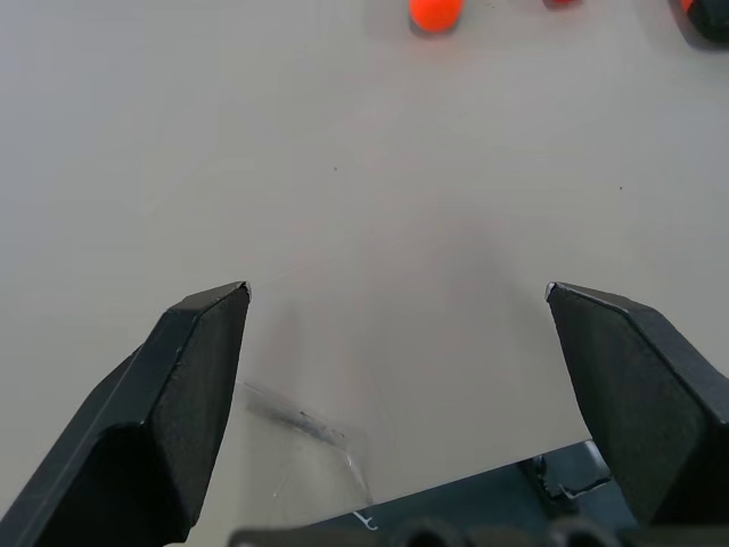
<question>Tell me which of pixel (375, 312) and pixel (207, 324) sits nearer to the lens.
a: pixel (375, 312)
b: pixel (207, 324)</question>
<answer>b</answer>
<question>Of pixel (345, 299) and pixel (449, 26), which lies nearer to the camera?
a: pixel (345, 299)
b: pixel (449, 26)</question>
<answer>a</answer>
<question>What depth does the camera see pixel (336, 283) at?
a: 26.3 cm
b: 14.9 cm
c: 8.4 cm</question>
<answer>b</answer>
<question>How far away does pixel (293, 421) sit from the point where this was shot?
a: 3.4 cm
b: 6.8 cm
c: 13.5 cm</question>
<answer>c</answer>
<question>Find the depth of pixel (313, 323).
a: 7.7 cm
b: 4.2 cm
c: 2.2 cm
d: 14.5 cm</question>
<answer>d</answer>
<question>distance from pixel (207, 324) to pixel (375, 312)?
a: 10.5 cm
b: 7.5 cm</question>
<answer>b</answer>
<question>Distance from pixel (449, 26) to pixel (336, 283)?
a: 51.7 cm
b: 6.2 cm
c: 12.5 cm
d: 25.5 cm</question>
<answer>c</answer>
